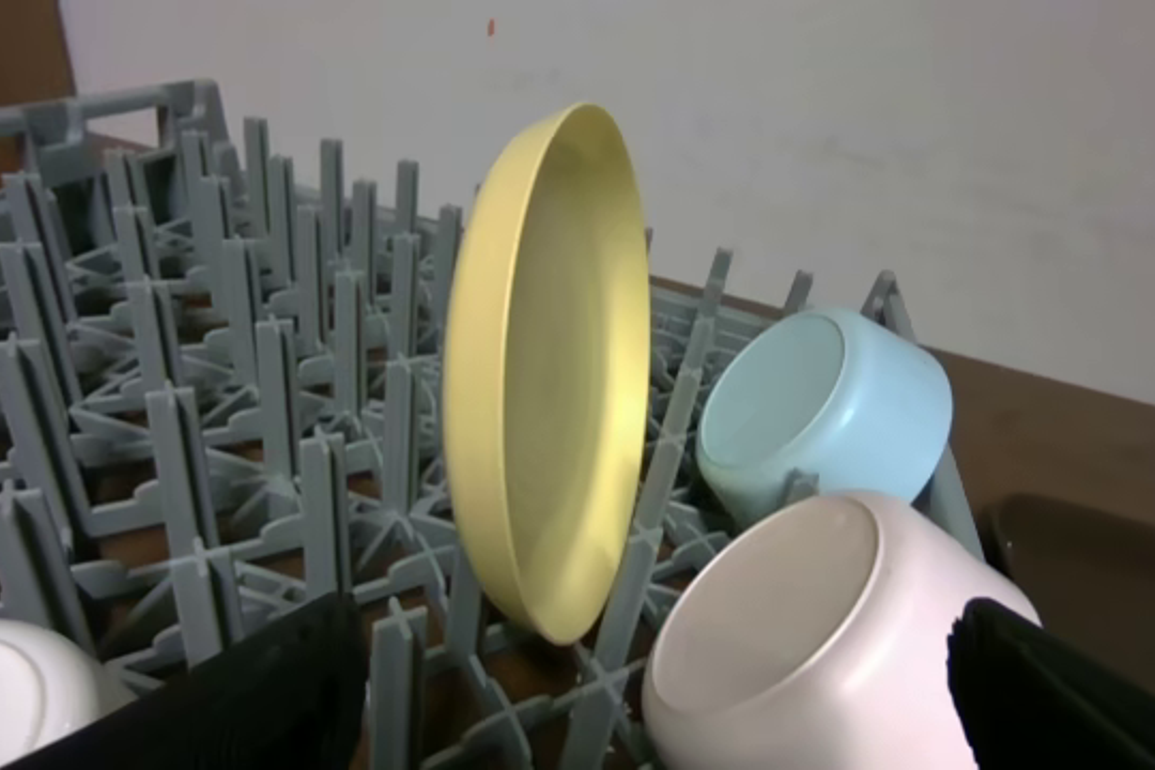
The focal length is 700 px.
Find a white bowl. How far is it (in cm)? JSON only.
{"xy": [796, 666], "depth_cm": 16.9}
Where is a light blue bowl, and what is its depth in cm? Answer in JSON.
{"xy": [830, 398], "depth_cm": 27.5}
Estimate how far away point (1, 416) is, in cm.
30.1
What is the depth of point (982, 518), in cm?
41.9
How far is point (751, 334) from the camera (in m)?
0.514
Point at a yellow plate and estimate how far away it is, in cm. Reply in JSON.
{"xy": [550, 317], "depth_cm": 26.9}
